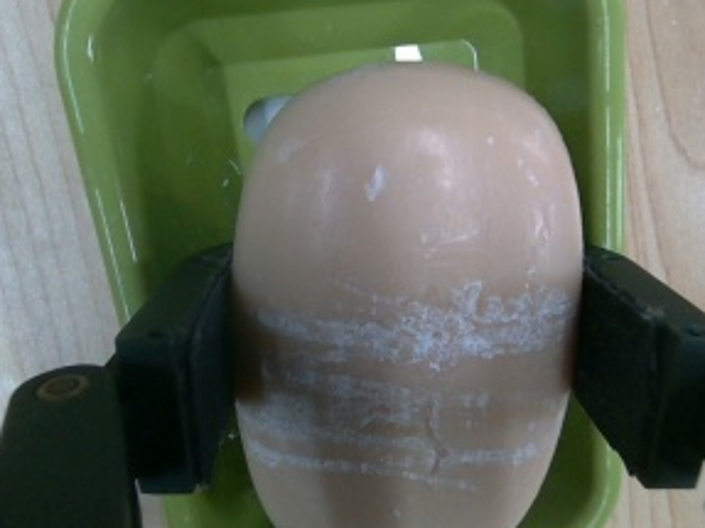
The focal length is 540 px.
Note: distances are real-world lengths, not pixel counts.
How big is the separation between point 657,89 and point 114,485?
0.453 feet

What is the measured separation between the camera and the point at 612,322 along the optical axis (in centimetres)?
7.2

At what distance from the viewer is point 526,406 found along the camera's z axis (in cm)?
7.0

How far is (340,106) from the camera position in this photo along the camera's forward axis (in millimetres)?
66

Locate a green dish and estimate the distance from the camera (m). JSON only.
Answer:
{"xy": [97, 155], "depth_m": 0.089}

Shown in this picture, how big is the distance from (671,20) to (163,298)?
0.129 metres

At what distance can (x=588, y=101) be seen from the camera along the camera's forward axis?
0.091 metres

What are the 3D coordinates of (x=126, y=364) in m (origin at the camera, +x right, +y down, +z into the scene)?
(-0.026, 0.012, 0.062)

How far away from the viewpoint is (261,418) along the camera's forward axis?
0.075 meters

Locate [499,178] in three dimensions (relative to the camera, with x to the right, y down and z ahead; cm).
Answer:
(1.8, -1.0, 6.4)

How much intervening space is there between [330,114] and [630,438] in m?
0.058

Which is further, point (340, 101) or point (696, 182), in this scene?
point (696, 182)

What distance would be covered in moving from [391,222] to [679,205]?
4.18 inches

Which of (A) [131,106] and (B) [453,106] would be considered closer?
(B) [453,106]

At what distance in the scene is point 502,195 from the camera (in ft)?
0.209

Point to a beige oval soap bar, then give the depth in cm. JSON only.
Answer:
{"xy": [411, 217], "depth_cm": 6.2}

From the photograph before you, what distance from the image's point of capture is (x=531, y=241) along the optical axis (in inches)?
2.57

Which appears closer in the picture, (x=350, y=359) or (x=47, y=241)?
(x=350, y=359)

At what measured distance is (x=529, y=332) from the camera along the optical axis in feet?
0.222
